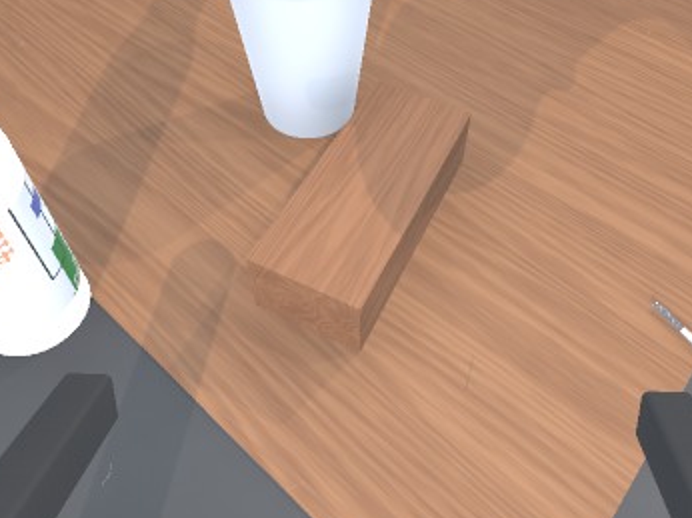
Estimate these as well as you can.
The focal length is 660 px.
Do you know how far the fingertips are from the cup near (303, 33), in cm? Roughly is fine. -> Roughly 21 centimeters.
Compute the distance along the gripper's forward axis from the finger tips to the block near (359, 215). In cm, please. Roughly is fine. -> Roughly 16 centimeters.
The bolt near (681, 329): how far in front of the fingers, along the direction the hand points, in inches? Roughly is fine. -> Roughly 6 inches.
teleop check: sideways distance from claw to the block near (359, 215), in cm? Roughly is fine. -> Left 2 centimeters.
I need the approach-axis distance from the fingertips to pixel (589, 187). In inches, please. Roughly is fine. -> Roughly 9 inches.
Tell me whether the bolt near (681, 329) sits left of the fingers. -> No.
